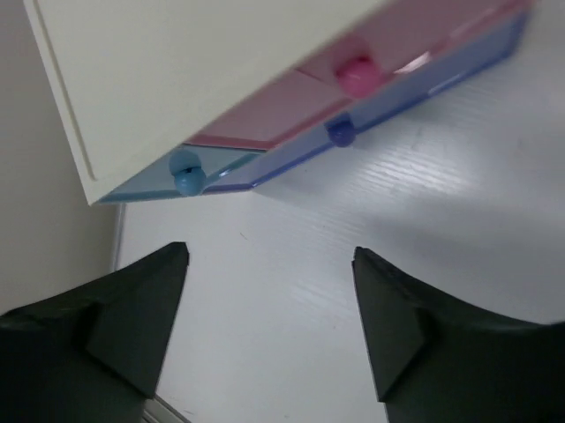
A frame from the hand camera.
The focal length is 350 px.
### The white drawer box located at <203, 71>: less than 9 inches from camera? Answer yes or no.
yes

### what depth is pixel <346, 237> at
approx. 11.5 inches

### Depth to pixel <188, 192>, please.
approx. 8.3 inches

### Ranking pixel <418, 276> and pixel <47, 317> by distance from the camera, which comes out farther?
pixel <418, 276>

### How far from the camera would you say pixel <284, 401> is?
approx. 13.4 inches

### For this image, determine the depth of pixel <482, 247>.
approx. 9.6 inches

